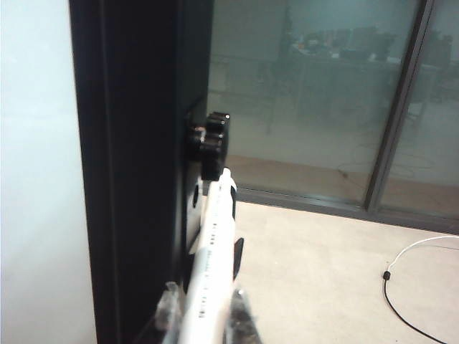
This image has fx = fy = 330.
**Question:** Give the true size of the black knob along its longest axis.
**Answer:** 2.1cm

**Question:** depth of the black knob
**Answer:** 10.1cm

